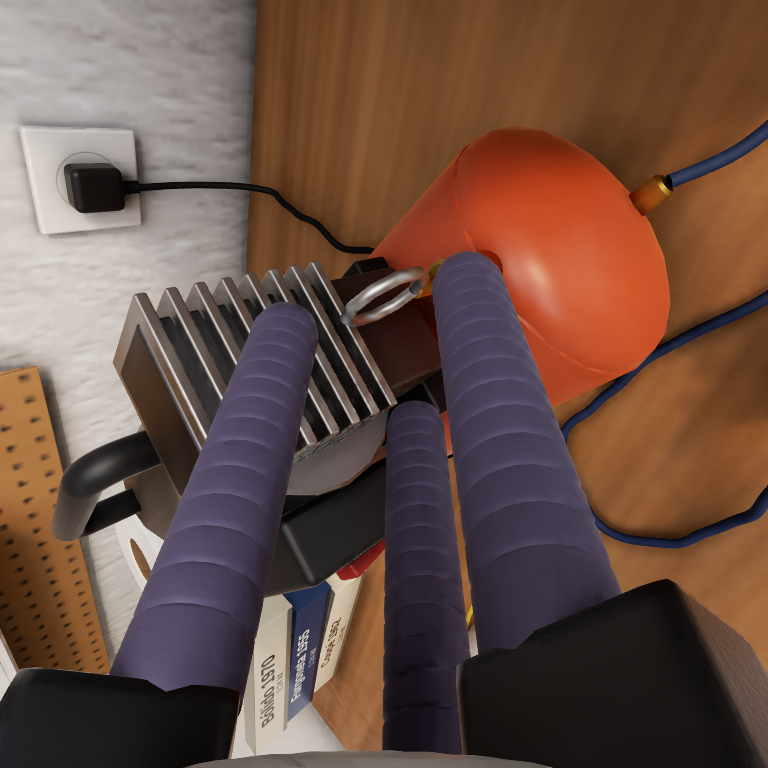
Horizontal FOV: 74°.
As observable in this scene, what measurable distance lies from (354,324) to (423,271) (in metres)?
0.028

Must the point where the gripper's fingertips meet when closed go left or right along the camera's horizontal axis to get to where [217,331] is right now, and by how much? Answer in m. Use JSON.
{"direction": "left", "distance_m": 0.051}

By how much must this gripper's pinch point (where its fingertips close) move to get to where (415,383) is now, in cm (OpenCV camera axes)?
(1.2, 1.2, 7.1)

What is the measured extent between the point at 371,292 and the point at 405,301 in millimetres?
28

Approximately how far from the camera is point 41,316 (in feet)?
1.542

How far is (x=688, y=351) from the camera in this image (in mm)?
292

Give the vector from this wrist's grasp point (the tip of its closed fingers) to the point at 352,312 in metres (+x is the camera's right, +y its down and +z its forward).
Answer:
(-0.011, -0.009, 0.011)

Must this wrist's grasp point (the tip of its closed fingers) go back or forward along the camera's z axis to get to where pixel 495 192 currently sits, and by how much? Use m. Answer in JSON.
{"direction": "forward", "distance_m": 0.056}

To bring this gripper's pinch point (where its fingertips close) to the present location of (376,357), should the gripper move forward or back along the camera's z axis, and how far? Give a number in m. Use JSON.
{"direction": "forward", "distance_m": 0.047}

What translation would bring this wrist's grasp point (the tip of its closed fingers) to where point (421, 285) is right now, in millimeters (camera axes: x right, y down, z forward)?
(11, -19, 23)

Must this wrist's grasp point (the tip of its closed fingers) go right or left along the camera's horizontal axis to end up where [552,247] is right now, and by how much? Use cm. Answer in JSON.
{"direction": "right", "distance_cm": 6.2}

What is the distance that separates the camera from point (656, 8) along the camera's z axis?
0.836 ft

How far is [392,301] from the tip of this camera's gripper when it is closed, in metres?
0.037

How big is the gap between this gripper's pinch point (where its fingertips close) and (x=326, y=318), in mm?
42

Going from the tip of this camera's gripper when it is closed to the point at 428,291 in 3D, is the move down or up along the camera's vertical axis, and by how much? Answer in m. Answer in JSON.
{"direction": "up", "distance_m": 0.019}

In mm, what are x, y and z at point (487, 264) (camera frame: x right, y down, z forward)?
(23, -27, 114)

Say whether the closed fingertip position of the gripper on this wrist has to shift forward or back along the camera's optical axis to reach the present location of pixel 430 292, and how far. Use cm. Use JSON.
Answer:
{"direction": "forward", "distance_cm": 3.3}

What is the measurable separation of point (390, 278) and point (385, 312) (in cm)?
2.7

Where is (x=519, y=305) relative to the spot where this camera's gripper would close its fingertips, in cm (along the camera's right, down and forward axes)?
(5.0, -1.7, 5.4)

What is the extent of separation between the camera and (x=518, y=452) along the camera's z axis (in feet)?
0.220
